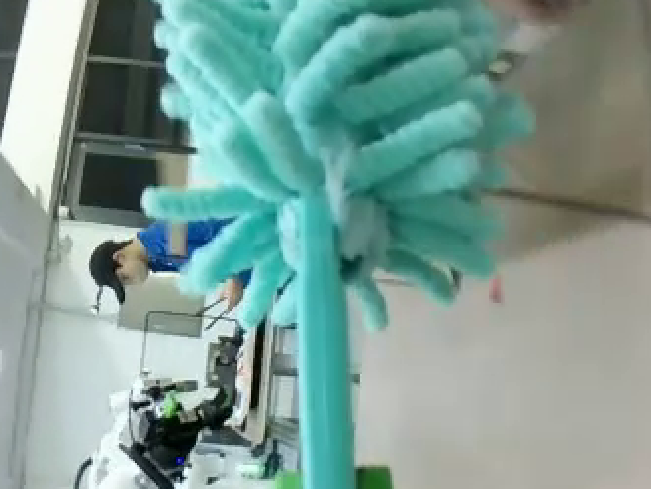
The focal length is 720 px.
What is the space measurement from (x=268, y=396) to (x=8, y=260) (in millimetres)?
3334

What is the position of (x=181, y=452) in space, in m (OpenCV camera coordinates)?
(-0.226, 0.328, 1.087)

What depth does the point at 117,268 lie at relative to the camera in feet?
8.812

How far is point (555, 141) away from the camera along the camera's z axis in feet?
2.066

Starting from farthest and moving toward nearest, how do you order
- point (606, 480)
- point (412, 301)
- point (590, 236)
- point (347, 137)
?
1. point (412, 301)
2. point (590, 236)
3. point (606, 480)
4. point (347, 137)

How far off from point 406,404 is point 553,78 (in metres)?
0.479

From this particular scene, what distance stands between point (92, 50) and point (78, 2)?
0.459 metres

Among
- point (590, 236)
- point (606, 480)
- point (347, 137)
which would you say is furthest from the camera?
point (590, 236)

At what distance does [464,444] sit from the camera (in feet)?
2.429

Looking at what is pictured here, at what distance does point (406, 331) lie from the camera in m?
0.966

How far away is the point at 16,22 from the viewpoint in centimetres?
554.0

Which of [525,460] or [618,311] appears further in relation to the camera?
[525,460]

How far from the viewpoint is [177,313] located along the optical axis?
590.4 centimetres

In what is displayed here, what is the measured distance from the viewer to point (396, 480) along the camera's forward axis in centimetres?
92.2

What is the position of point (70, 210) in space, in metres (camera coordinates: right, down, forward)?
(-2.200, -0.319, 5.969)

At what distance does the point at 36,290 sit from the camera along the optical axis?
567.6cm

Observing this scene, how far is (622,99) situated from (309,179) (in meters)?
0.462

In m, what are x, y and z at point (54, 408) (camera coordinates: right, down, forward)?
(-2.227, 1.342, 5.527)

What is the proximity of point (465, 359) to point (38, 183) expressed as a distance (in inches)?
214.77

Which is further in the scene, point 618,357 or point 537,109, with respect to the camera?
point 537,109

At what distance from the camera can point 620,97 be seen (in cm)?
52.9

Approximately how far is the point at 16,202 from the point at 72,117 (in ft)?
4.432

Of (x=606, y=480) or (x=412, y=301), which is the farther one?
(x=412, y=301)
